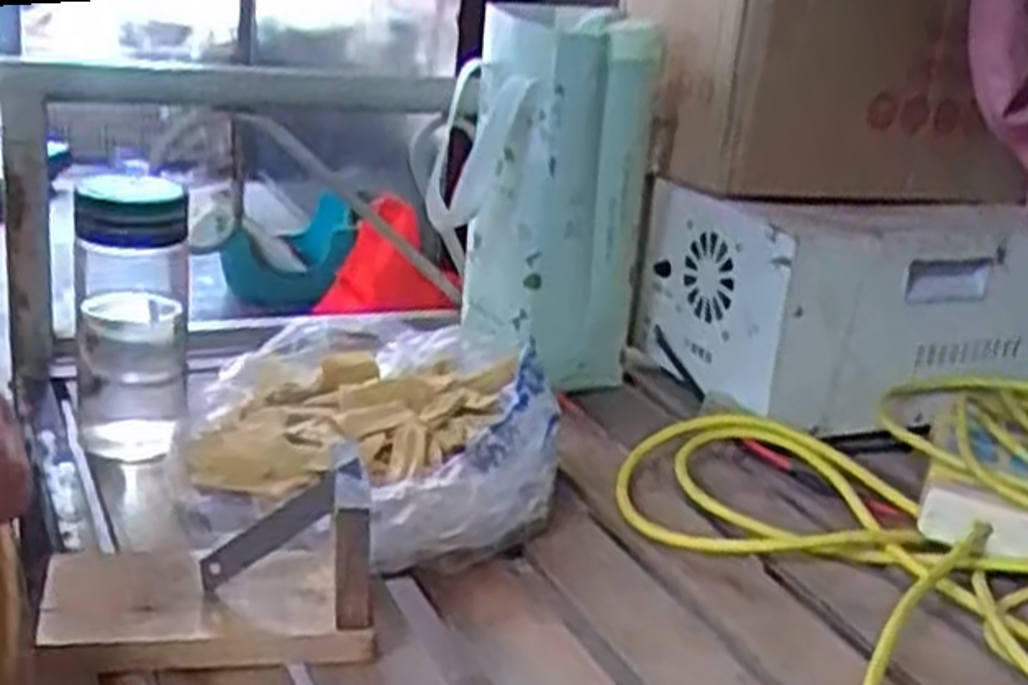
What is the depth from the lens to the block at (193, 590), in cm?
63.5
